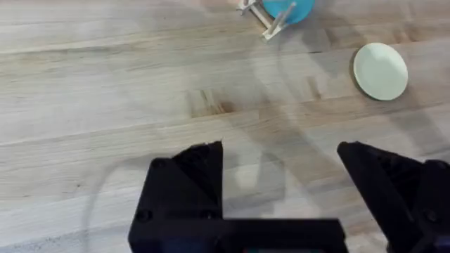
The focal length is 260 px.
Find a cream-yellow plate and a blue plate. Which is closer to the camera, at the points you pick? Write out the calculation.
Cream-yellow plate: at (380, 69), depth: about 48.8 cm
Blue plate: at (304, 10), depth: about 40.7 cm
Comparison: 40.7 < 48.8
Closer to the camera: blue plate
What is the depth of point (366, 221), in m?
0.440
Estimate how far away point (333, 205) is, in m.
0.434
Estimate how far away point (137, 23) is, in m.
0.426
